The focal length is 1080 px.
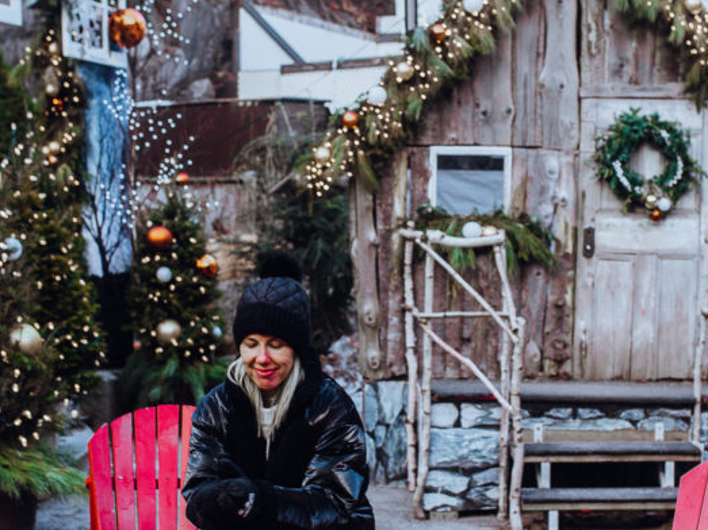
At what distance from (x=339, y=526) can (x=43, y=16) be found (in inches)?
285

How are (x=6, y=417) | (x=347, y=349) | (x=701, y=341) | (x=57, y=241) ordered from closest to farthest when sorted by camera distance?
(x=6, y=417) → (x=701, y=341) → (x=57, y=241) → (x=347, y=349)

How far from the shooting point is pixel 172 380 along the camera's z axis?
901 centimetres

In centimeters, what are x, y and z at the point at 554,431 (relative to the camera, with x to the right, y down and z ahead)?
(138, 115, 732)

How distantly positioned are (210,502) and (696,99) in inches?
241

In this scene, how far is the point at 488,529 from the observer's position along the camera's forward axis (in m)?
6.91

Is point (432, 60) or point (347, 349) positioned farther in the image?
point (347, 349)

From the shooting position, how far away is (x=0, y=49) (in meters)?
13.0

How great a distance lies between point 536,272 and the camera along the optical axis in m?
8.10

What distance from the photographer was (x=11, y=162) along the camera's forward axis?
7273 mm

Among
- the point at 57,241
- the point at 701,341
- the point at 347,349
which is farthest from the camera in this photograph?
the point at 347,349

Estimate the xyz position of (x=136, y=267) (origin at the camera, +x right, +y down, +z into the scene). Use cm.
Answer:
(-186, 2, 931)

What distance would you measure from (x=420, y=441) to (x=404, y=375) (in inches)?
37.6

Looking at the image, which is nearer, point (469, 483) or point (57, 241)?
point (469, 483)

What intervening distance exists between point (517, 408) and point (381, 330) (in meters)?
1.64

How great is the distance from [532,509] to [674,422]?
150 cm

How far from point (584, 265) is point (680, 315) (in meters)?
0.81

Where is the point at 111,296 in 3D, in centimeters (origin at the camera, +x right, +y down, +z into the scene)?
(-218, 29, 984)

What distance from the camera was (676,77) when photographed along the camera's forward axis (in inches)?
318

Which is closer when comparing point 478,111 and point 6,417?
point 6,417

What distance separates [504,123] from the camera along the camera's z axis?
8.14m

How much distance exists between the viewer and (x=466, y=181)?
816cm

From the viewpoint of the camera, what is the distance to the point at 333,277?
38.5ft
